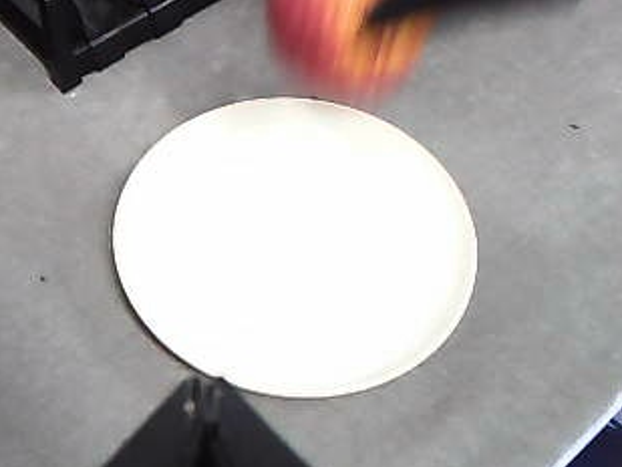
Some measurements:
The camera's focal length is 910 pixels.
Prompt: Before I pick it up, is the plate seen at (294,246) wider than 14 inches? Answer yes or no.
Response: no

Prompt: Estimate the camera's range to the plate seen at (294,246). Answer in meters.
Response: It's roughly 0.518 meters from the lens.

